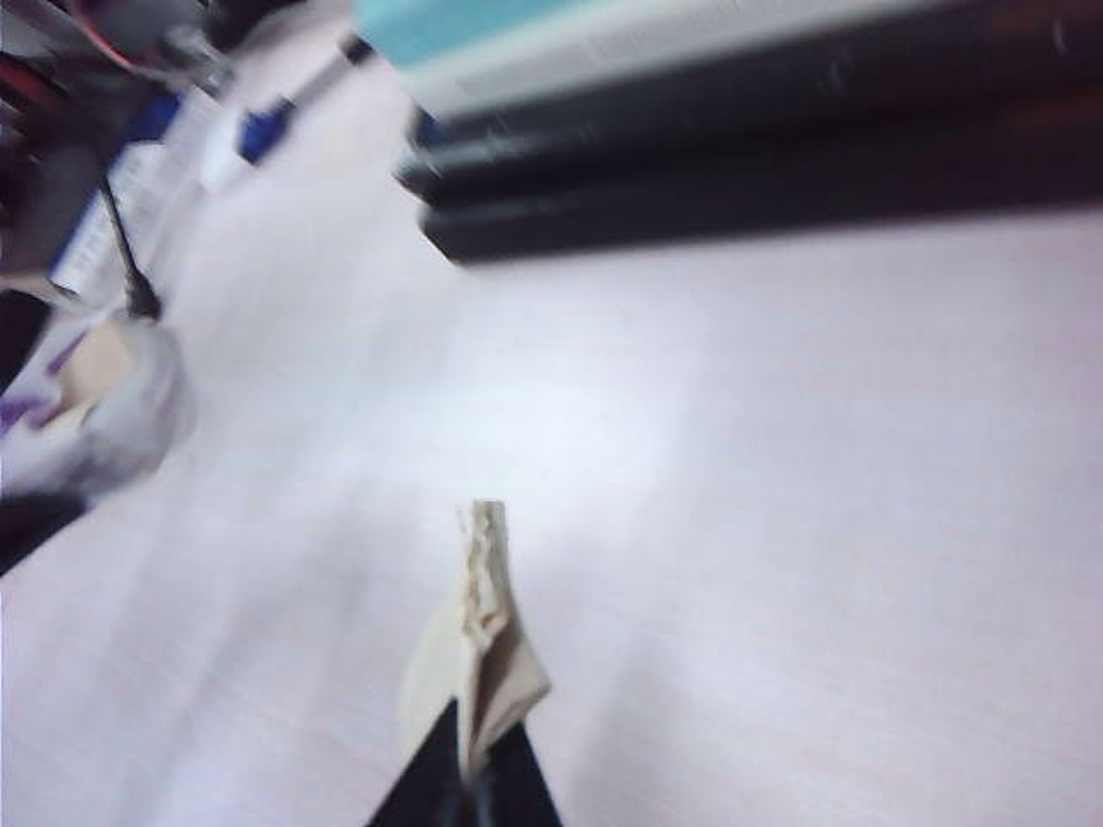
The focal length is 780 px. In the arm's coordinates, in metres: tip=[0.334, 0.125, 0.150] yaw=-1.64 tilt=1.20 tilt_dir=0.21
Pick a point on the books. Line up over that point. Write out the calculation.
Books: at (759, 154)
Where the gripper would land: (836, 811)
Offset right in the picture ~ 0.019 m (as if seen from straight overhead; perspective puts the point's pixel left of the landing spot)
Offset up in the picture ~ 0.170 m
Picture right, in the arm's axes = (cos(yaw), sin(yaw)) = (cos(-1.64), sin(-1.64)) = (-0.069, -0.998)
Picture up, in the arm's axes = (-sin(yaw), cos(yaw)) = (0.998, -0.069)
Move = offset right * picture right + offset up * picture up = 0.019 * (-0.069, -0.998) + 0.170 * (0.998, -0.069) = (0.168, -0.031) m
Target = tip + move = (0.334, 0.125) + (0.168, -0.031) = (0.502, 0.094) m
Distance to move = sqrt(0.168**2 + (-0.031)**2) = 0.171 m
Lined up before the move (within 0.02 m)? 0.171 >= 0.02, so no
